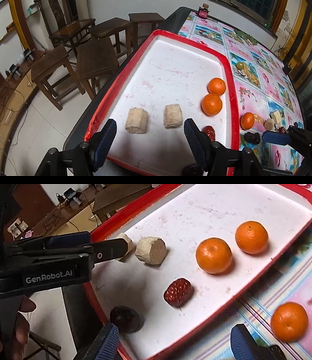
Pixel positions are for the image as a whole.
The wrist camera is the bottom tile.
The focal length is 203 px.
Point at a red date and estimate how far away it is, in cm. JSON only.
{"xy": [179, 292], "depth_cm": 19.2}
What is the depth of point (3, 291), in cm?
9.7
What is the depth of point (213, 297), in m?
0.198
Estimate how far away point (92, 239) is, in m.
0.279
